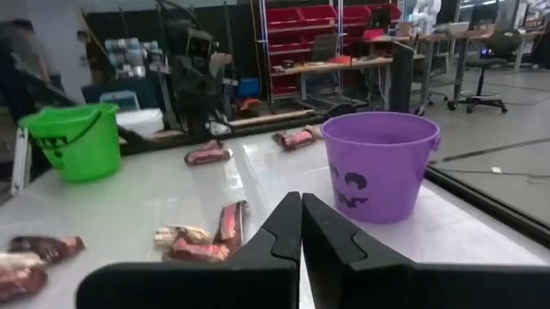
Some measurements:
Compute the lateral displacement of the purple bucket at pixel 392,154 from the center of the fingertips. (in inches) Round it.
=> Right: 5 inches
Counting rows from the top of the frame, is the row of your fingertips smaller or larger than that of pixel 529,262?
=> Smaller
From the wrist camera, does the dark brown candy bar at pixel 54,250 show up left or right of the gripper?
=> Left
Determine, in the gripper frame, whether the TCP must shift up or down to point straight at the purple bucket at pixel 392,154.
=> Down
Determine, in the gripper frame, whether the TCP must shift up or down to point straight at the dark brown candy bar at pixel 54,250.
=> Down
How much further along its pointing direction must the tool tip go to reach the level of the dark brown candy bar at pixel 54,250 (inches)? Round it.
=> Approximately 7 inches
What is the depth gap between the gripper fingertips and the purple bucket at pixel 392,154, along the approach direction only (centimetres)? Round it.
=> Approximately 19 centimetres
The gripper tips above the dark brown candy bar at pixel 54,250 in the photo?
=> Yes
